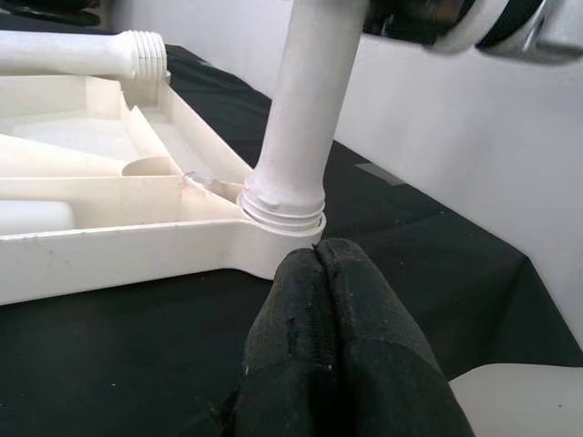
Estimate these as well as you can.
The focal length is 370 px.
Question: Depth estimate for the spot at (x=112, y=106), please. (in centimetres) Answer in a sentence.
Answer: The spot at (x=112, y=106) appears at a camera distance of 36.4 cm.

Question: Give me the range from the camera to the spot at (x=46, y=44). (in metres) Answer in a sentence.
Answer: The distance from the camera to the spot at (x=46, y=44) is 0.337 m.

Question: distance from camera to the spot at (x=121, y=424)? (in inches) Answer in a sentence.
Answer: The depth of the spot at (x=121, y=424) is 5.7 in.

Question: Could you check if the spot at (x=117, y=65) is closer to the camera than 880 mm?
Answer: Yes

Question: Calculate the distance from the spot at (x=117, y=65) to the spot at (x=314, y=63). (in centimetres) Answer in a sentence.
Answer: The Euclidean distance from the spot at (x=117, y=65) to the spot at (x=314, y=63) measures 27.2 cm.

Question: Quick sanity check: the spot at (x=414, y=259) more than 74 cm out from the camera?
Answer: No

